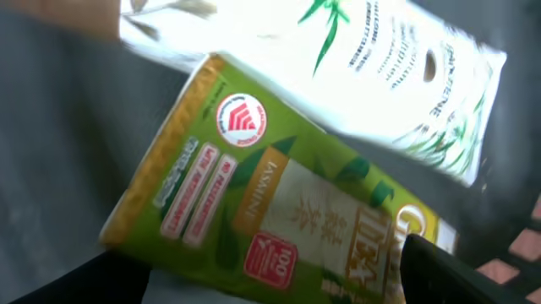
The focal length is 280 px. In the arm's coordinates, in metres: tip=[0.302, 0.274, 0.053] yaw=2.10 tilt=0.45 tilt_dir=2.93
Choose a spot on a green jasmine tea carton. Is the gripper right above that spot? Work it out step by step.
Green jasmine tea carton: at (253, 186)
Spot straight below the gripper: (269, 250)
Gap right in the picture ≈ -0.009 m
Gap up in the picture ≈ 0.026 m
Picture right, in the arm's axes = (cos(yaw), sin(yaw)) = (cos(2.10), sin(2.10)) = (-0.505, 0.863)
Picture up, in the arm's axes = (-sin(yaw), cos(yaw)) = (-0.863, -0.505)
Move = gap right × picture right + gap up × picture up = -0.009 × (-0.505, 0.863) + 0.026 × (-0.863, -0.505) = (-0.018, -0.021) m
Target = tip + move = (0.302, 0.274) + (-0.018, -0.021) = (0.284, 0.253) m
Length of the move = √((-0.018)² + (-0.021)²) = 0.028 m
Lined up (within 0.02 m)? 0.028 ≥ 0.02, so no
